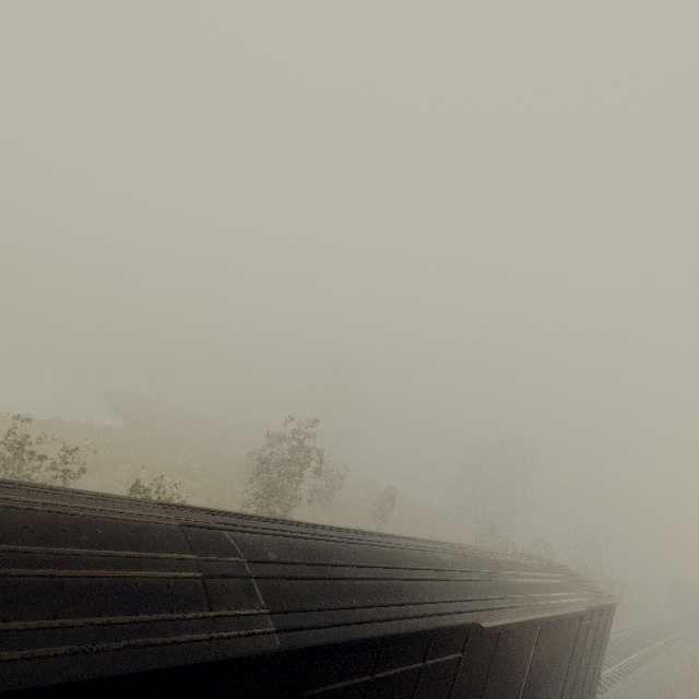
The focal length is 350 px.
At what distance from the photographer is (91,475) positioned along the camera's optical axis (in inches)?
703

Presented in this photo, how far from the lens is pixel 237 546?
5176 millimetres

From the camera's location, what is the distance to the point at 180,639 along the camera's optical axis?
3.34m

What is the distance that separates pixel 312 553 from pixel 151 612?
306 cm

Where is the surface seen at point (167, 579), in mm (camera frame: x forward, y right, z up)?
(3932, -2046, -2586)

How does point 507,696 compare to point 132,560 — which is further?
point 507,696

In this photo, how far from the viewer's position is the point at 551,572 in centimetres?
1327

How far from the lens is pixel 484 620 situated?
272 inches

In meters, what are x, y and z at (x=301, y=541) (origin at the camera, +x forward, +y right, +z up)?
(6.39, -0.87, -3.50)

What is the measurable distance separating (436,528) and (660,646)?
2018 centimetres

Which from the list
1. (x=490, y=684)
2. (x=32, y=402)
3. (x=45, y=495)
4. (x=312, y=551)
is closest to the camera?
(x=45, y=495)

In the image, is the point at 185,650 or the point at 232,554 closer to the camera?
the point at 185,650

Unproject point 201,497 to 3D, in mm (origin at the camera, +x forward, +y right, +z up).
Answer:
(21328, -9031, -9031)

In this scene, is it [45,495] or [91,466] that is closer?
[45,495]

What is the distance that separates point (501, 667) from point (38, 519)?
943cm

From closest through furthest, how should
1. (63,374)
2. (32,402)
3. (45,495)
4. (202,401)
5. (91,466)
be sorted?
(45,495) < (91,466) < (32,402) < (63,374) < (202,401)

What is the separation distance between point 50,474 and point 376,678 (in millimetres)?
11641
